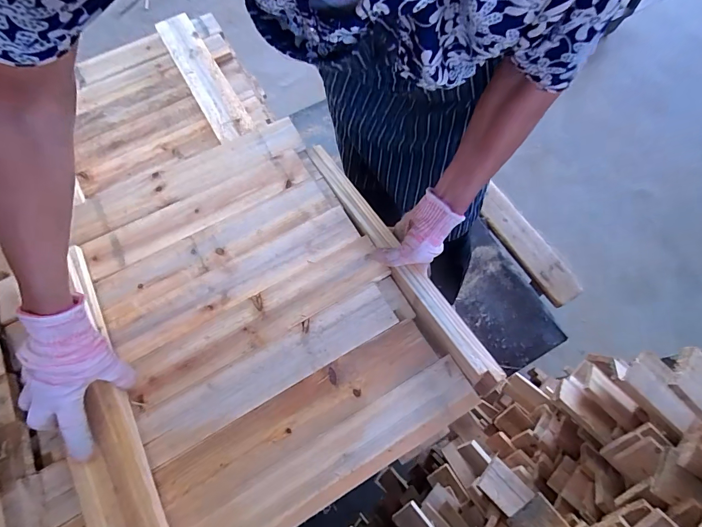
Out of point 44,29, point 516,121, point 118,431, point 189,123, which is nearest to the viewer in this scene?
point 44,29

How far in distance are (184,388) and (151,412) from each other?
0.048 metres

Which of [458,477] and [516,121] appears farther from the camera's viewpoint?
[458,477]

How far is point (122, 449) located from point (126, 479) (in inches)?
1.33

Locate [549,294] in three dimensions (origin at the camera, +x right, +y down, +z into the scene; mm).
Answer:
(778, 122, 1423)

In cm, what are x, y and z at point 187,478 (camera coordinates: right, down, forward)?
(-19.9, 26.4, 46.4)

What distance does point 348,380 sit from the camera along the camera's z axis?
49.5 cm

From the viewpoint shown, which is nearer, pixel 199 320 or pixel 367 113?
pixel 199 320

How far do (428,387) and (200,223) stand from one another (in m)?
0.430

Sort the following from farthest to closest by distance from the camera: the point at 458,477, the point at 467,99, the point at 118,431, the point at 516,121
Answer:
the point at 458,477 → the point at 467,99 → the point at 118,431 → the point at 516,121

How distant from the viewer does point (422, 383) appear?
19.11 inches

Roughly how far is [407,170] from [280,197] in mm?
250

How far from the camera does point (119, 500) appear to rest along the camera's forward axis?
1.419ft

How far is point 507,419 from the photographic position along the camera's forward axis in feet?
3.368

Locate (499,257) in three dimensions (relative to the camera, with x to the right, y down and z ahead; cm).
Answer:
(48.5, -1.7, 119.7)

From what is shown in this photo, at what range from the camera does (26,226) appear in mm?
379

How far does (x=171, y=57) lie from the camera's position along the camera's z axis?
83.1cm

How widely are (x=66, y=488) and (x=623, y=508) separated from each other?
77.6 cm

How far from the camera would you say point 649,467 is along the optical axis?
56.1 cm

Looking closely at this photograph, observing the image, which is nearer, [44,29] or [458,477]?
[44,29]

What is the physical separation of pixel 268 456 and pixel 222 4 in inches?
103.38

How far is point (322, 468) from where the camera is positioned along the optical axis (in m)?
0.454

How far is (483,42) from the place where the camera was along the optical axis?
28.4 centimetres
